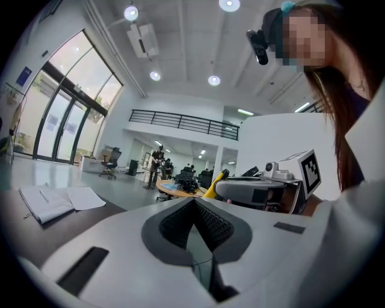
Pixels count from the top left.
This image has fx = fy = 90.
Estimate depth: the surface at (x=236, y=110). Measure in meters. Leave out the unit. 5.04
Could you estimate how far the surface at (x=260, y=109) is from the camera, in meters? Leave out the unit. 4.43
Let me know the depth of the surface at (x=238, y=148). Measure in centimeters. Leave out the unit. 387
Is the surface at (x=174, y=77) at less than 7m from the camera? Yes
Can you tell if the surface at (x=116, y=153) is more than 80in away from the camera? Yes
